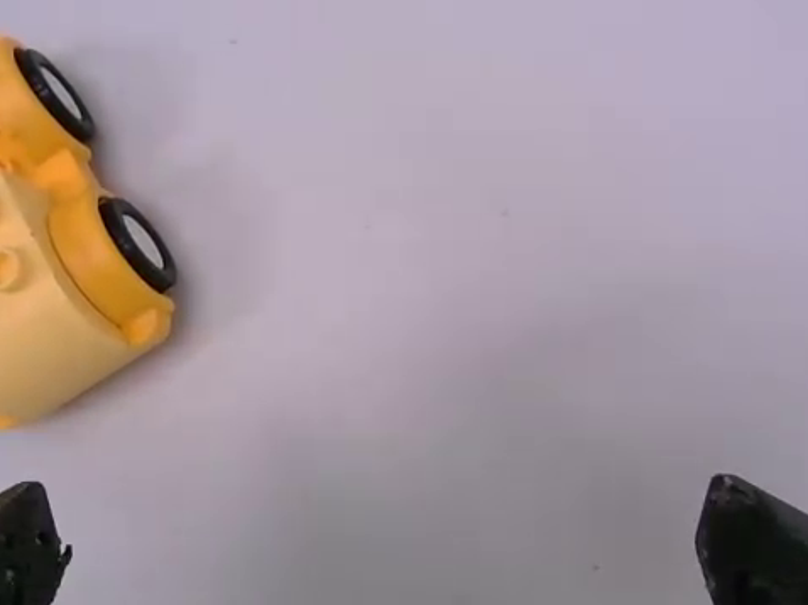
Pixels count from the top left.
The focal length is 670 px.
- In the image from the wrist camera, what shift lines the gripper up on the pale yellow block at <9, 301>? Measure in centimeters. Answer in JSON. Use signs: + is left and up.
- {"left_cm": 7.9, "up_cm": 0.6}
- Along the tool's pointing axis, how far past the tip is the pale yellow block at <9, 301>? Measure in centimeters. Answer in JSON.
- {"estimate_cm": 5.4}
